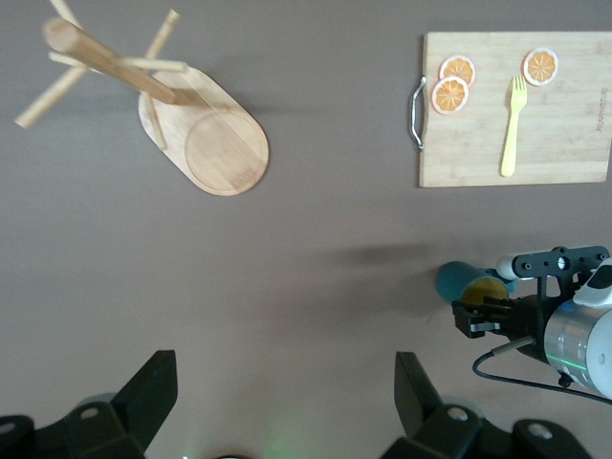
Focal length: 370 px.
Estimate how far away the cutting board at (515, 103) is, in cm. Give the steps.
Real size ≈ 23.7 cm
Opposite edges: (515, 32), (515, 184)
Size in the image = 184 - 32 = 152 px
Depth = focal length · real size / size in the image = 370 · 23.7 / 152 = 57.7 cm
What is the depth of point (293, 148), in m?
0.596
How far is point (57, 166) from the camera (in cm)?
57.2
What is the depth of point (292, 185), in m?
0.607
